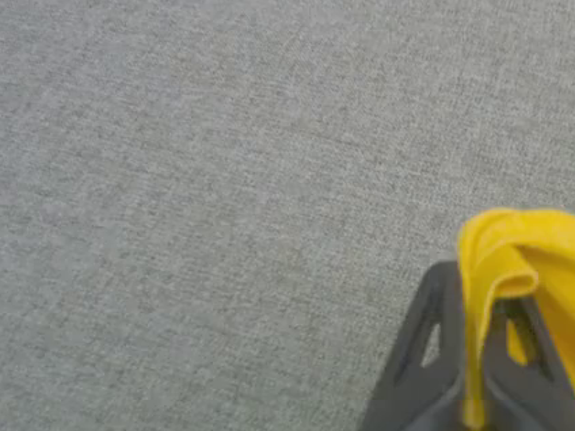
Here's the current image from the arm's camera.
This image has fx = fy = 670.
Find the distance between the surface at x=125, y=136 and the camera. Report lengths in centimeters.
21 cm from the camera.
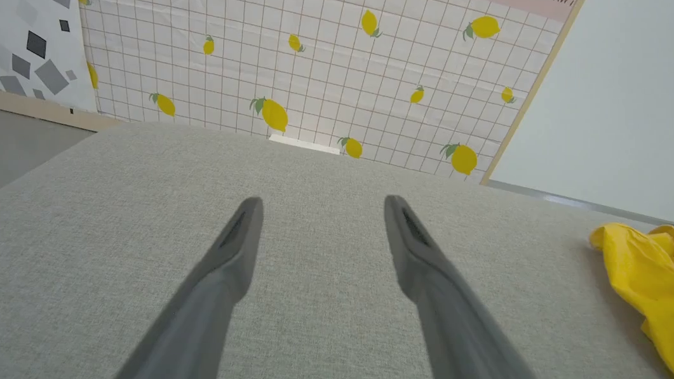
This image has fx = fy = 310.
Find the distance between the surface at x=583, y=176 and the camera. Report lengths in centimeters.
121 cm from the camera.
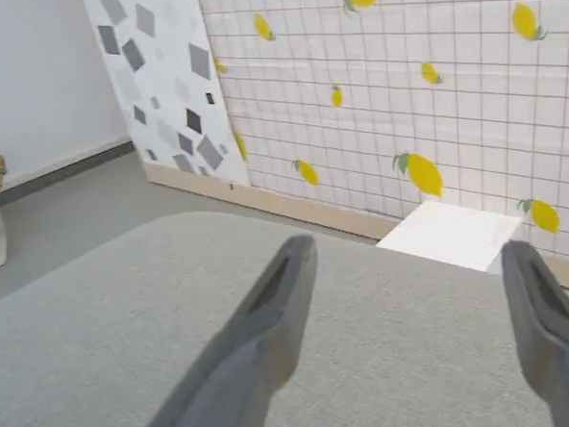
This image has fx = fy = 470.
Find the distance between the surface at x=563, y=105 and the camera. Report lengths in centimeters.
70 cm from the camera.
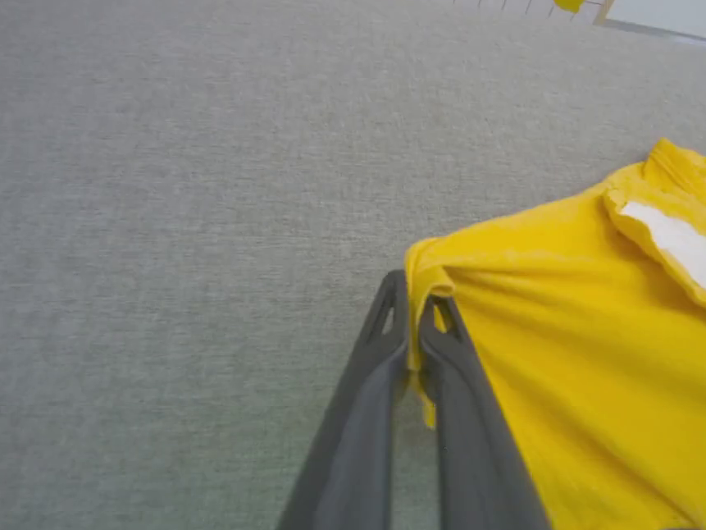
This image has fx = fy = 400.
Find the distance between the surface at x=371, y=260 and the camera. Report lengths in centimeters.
17 cm from the camera.
